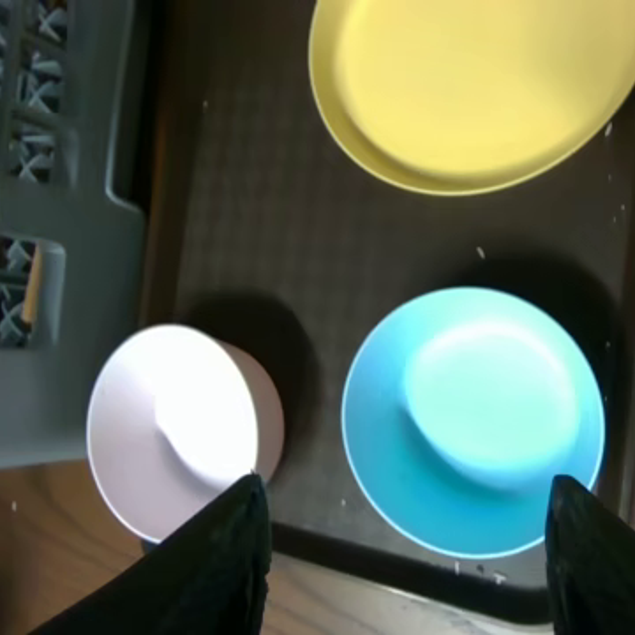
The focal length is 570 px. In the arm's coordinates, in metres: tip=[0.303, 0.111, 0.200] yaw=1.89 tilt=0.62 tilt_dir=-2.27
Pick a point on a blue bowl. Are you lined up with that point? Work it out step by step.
Blue bowl: at (473, 417)
Where the gripper would land if lowered straight down: (546, 421)
Error right in the picture ~ -0.038 m
Error up in the picture ~ 0.001 m
Picture right, in the arm's axes = (cos(yaw), sin(yaw)) = (cos(1.89), sin(1.89)) = (-0.314, 0.949)
Picture up, in the arm's axes = (-sin(yaw), cos(yaw)) = (-0.949, -0.314)
Move = error right * picture right + error up * picture up = -0.038 * (-0.314, 0.949) + 0.001 * (-0.949, -0.314) = (0.011, -0.036) m
Goal = tip + move = (0.303, 0.111) + (0.011, -0.036) = (0.314, 0.075) m
Length of the move = sqrt(0.011**2 + (-0.036)**2) = 0.038 m
Lined up (within 0.02 m)? 0.038 >= 0.02, so no
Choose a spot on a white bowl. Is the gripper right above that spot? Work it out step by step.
White bowl: at (184, 408)
Where the gripper would land if lowered straight down: (546, 421)
Error right in the picture ~ -0.221 m
Error up in the picture ~ -0.001 m
Picture right, in the arm's axes = (cos(yaw), sin(yaw)) = (cos(1.89), sin(1.89)) = (-0.314, 0.949)
Picture up, in the arm's axes = (-sin(yaw), cos(yaw)) = (-0.949, -0.314)
Move = error right * picture right + error up * picture up = -0.221 * (-0.314, 0.949) + (-0.001) * (-0.949, -0.314) = (0.070, -0.209) m
Goal = tip + move = (0.303, 0.111) + (0.070, -0.209) = (0.373, -0.098) m
Length of the move = sqrt(0.070**2 + (-0.209)**2) = 0.220 m
Lined up (within 0.02 m)? 0.220 >= 0.02, so no
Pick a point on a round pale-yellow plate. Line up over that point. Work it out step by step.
Round pale-yellow plate: at (470, 87)
Where the gripper would land if lowered straight down: (546, 421)
Error right in the picture ~ -0.038 m
Error up in the picture ~ 0.179 m
Picture right, in the arm's axes = (cos(yaw), sin(yaw)) = (cos(1.89), sin(1.89)) = (-0.314, 0.949)
Picture up, in the arm's axes = (-sin(yaw), cos(yaw)) = (-0.949, -0.314)
Move = error right * picture right + error up * picture up = -0.038 * (-0.314, 0.949) + 0.179 * (-0.949, -0.314) = (-0.158, -0.092) m
Goal = tip + move = (0.303, 0.111) + (-0.158, -0.092) = (0.145, 0.019) m
Length of the move = sqrt((-0.158)**2 + (-0.092)**2) = 0.183 m
Already lined up (within 0.02 m)? 0.183 >= 0.02, so no
